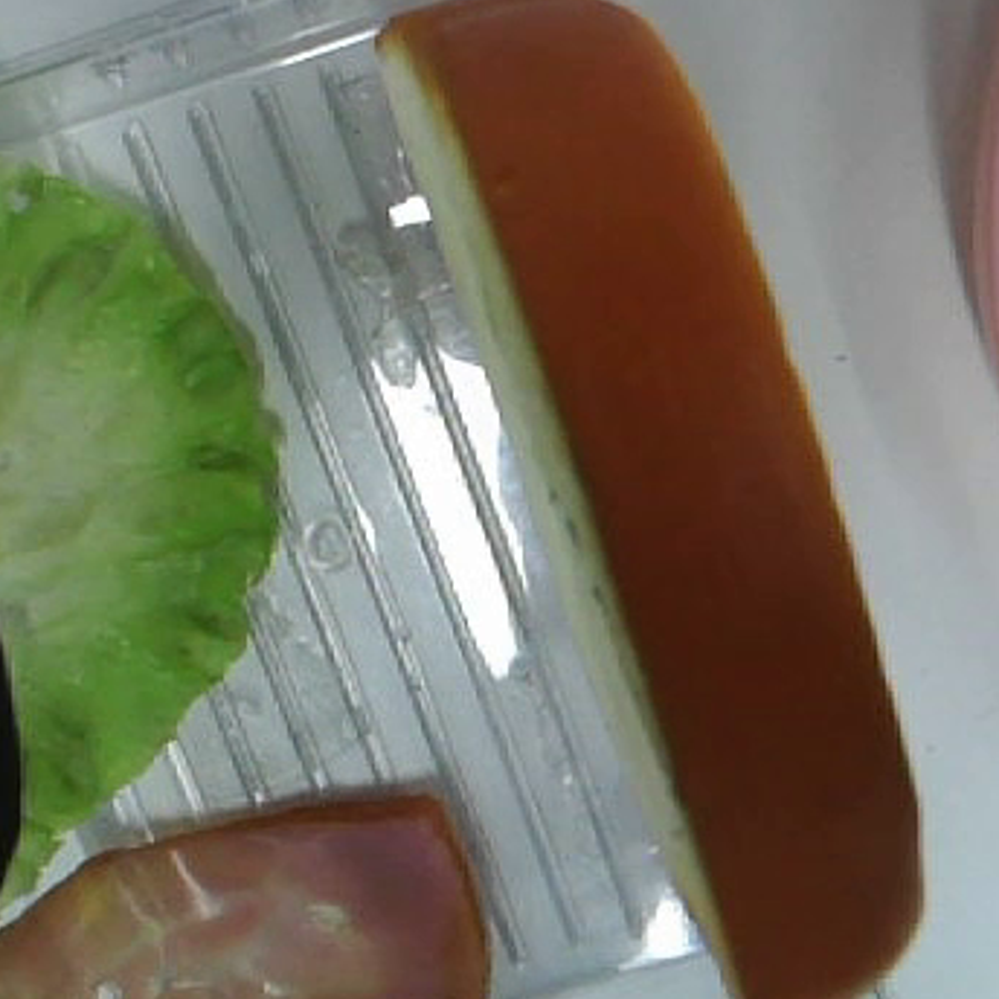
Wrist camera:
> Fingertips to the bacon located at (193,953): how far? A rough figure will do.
The distance separating the bacon located at (193,953) from the fingertips is 0.17 metres.
